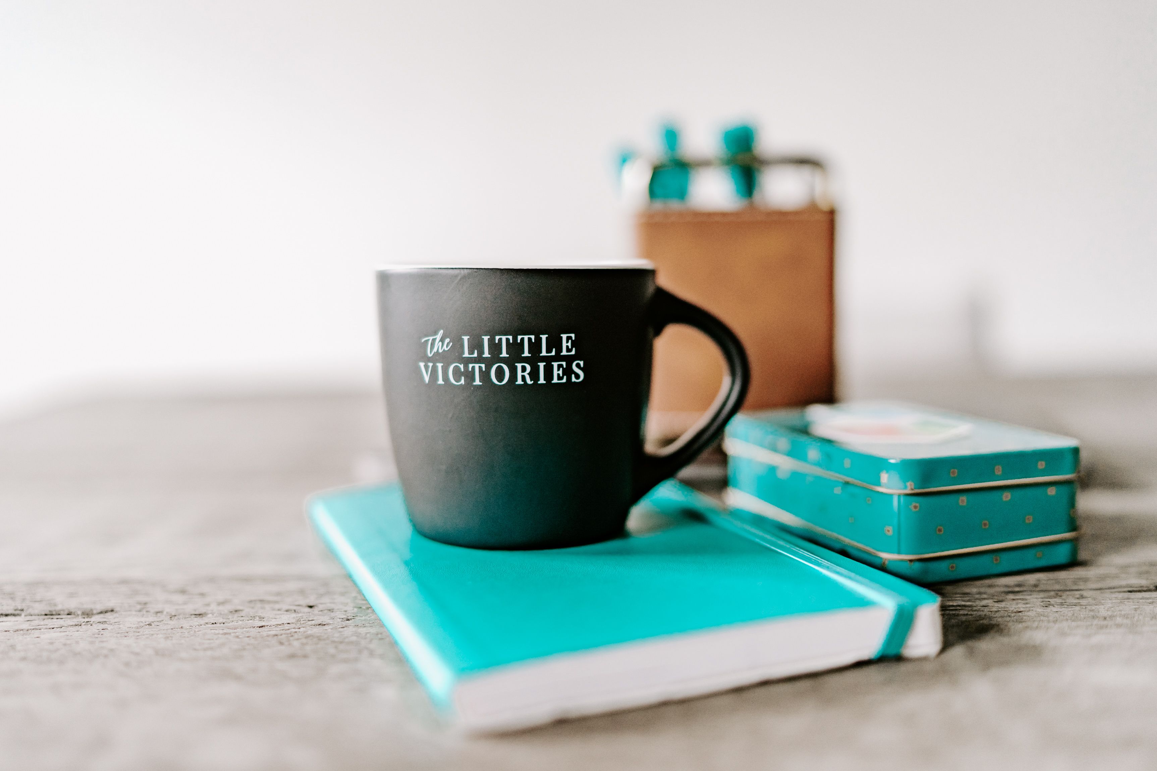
is the camera less than 23 cm away from the notebook cover @ [601, 587]
Return JSON.
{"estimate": false}

What's the distance from my viewpoint to the spot at [897, 556] (centimetres)? Return JSON.
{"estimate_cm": 40.8}

distance the black matte mug @ [534, 397] and the notebook cover @ [601, 587]
Use centimetres. Return JSON.
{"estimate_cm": 6.8}

Straight-line distance, the teal tin box @ [911, 486] to the spot at [897, 556] (centimetres)? Return JSON.
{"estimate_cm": 2.4}

What's the z-distance of the tin lid @ [901, 446] from the camera (centimetres)? Return JSON.
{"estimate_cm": 42.9}

How far into the scene is the black matte mug @ [534, 397], counting from the camera (centimetres)? Return JSON.
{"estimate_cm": 40.6}

Work out how far the teal tin box @ [911, 486] is from the camera's viewpoint. Use centimetres. Return JSON.
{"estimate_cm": 40.4}

How much distance separates the camera from the spot at [521, 352] (centimetres)? Return JSON.
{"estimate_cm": 40.4}

